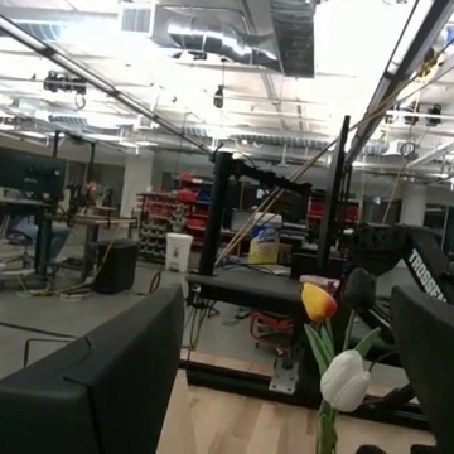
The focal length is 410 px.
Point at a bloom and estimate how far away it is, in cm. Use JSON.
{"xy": [319, 303], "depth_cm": 44.0}
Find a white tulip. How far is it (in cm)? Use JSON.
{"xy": [344, 378], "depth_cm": 31.1}
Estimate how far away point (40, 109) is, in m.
4.904
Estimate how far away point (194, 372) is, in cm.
83.8
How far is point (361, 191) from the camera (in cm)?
471.0
